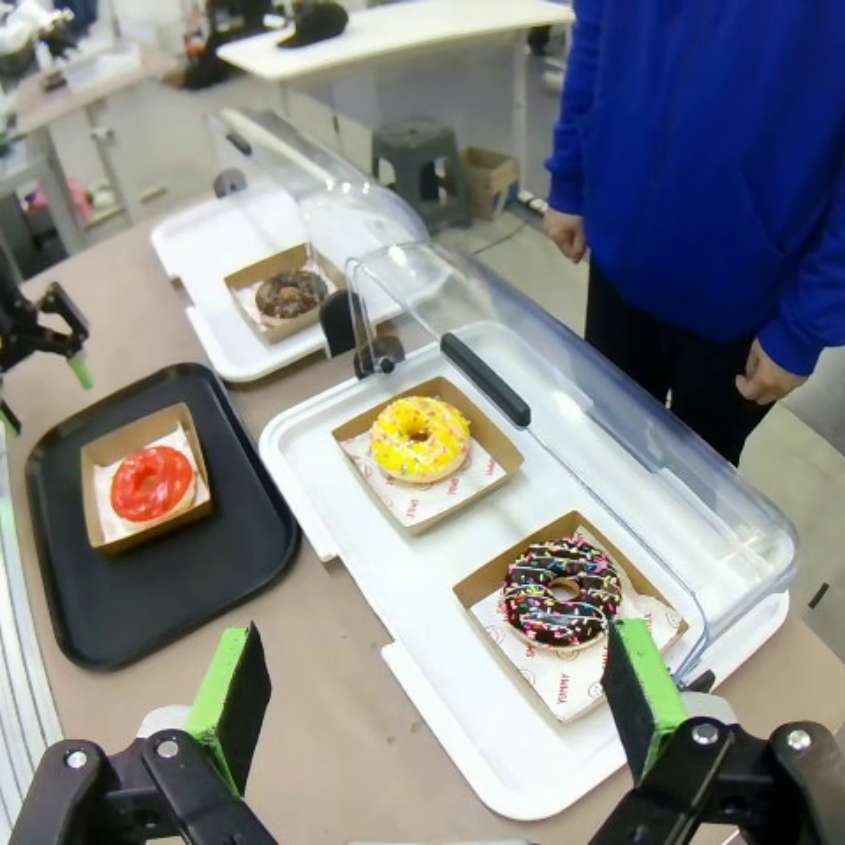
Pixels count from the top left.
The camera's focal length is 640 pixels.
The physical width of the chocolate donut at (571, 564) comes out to 3.5 inches.
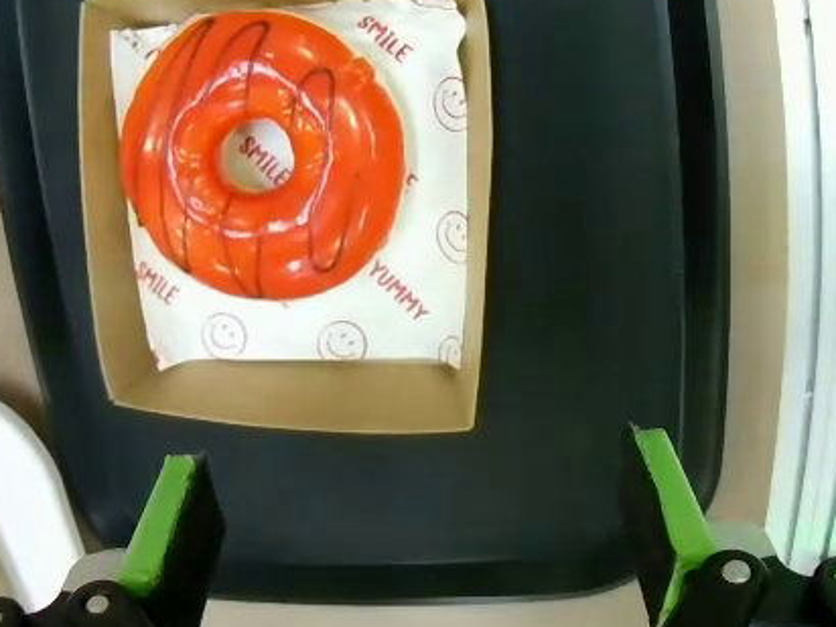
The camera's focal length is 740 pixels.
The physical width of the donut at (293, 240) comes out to 3.8 inches.
